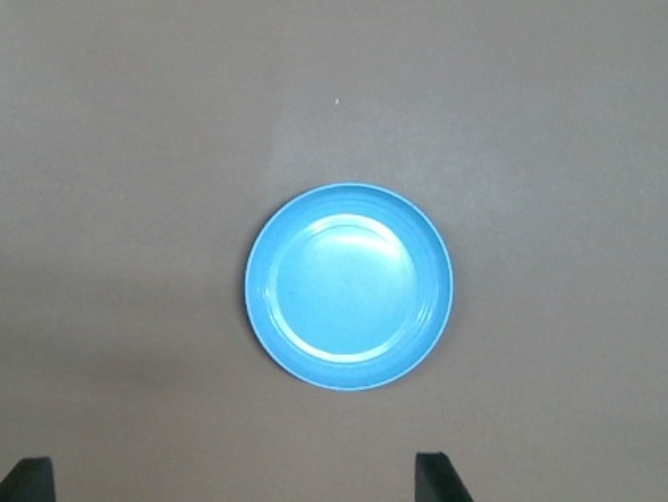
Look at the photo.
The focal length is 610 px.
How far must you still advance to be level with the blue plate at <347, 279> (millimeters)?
Approximately 433 millimeters.
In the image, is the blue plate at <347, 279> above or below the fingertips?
Above.
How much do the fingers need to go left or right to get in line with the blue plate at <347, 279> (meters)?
0.084 meters right.
